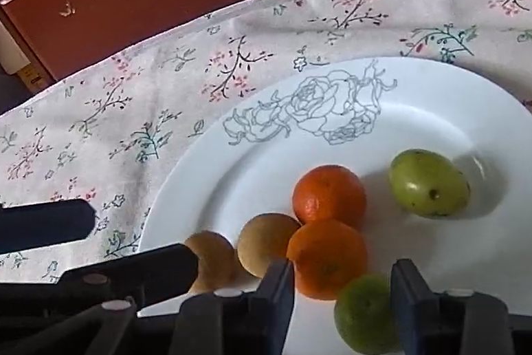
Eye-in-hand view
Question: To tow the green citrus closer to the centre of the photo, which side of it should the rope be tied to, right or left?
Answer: Left.

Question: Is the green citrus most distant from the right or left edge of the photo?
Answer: Left.

